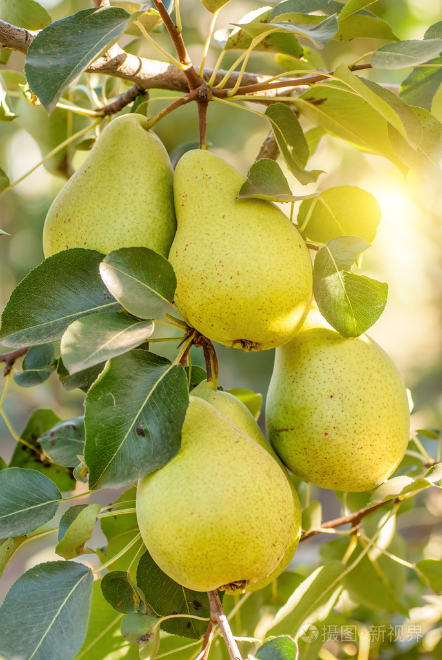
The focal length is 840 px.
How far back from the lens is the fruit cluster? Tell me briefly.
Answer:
35.5 cm, roughly.
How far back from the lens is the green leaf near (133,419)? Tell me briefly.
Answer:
33.6 cm, roughly.
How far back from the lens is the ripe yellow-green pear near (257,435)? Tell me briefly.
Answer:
40.0 cm, roughly.
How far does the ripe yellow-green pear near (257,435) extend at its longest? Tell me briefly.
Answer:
around 9.5 cm
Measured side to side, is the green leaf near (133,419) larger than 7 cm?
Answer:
no
